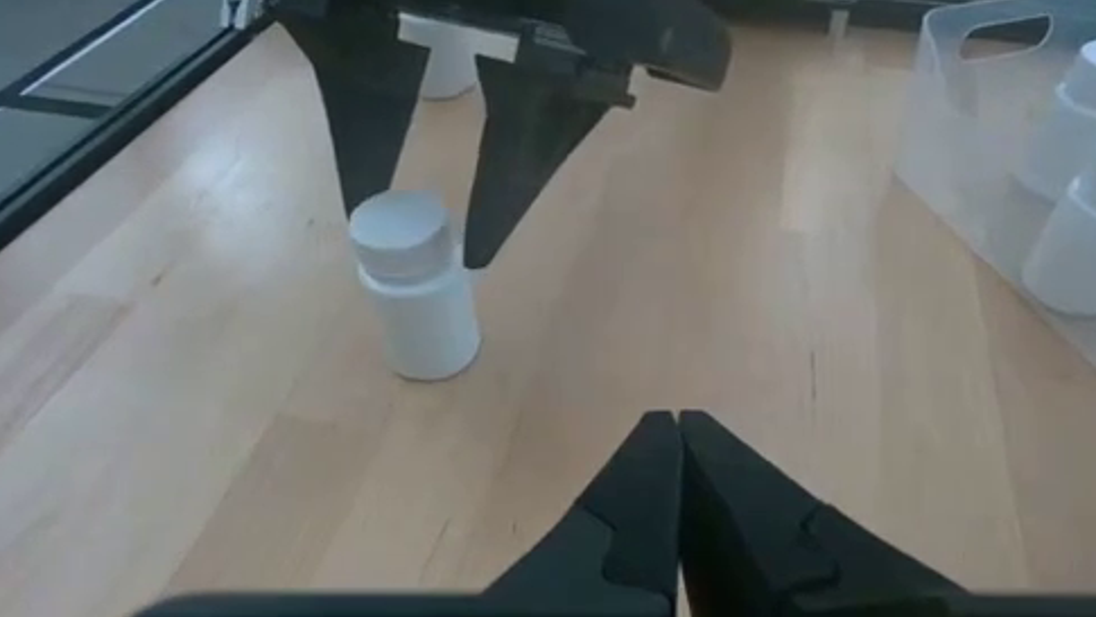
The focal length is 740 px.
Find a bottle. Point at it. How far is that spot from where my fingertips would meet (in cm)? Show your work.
Where the fingertips would meet: pixel (673, 467), depth ≈ 10.9 cm
Bottle: pixel (414, 276), depth ≈ 26.5 cm
Ahead = object depth − fingertip depth = 26.5 − 10.9 = 15.6 cm
Right of the fingertips ≈ -7.8 cm
Down from the fingertips ≈ -4.2 cm
Distance = √(ahead² + right² + down²) = √(15.6² + (-7.8)² + (-4.2)²) = 17.9 cm
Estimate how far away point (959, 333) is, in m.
0.323
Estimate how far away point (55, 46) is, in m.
2.021
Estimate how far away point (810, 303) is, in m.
0.335
